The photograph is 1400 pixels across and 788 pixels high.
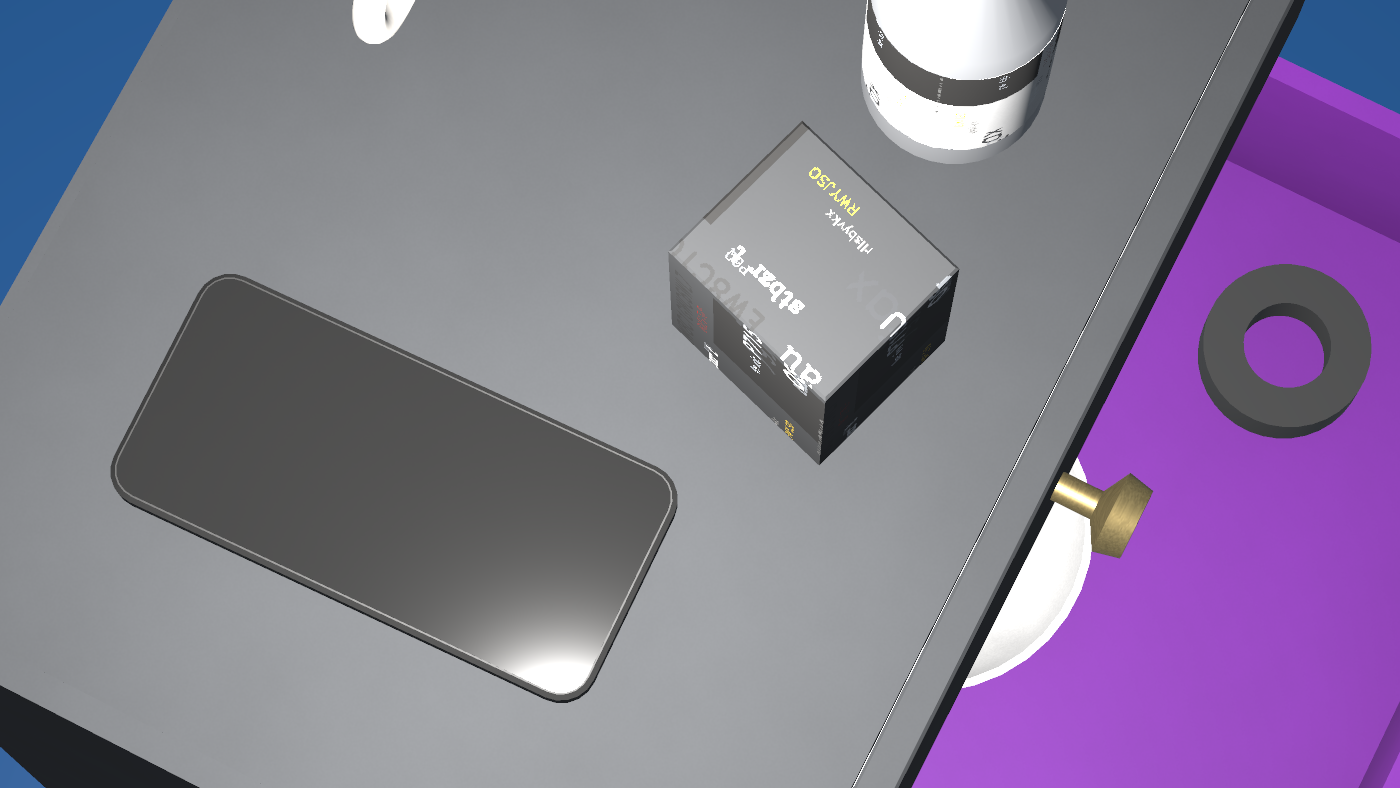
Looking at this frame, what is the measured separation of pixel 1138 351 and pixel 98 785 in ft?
1.36

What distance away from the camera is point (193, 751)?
4.144ft

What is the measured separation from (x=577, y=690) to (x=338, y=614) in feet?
0.25

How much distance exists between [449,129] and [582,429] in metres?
0.10

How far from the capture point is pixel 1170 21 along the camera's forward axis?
131.3 cm

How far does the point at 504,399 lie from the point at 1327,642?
1.362 ft

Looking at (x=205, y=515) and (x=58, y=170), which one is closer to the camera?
(x=205, y=515)

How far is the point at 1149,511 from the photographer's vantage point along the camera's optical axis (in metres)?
1.58

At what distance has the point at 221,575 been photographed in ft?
4.18

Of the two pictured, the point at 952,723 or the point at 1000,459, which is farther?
the point at 952,723

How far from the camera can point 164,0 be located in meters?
1.95

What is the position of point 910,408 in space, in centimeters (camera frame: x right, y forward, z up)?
(6.3, 128.6, -0.4)

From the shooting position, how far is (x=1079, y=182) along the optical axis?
1.30 m

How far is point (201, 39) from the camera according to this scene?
131.4 cm

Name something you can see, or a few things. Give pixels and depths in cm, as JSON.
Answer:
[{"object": "phone", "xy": [395, 487], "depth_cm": 127.3}]

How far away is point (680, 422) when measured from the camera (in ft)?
4.22

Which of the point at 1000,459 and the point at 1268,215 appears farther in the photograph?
the point at 1268,215

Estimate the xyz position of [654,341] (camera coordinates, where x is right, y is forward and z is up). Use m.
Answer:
(-0.014, 1.291, 0.016)
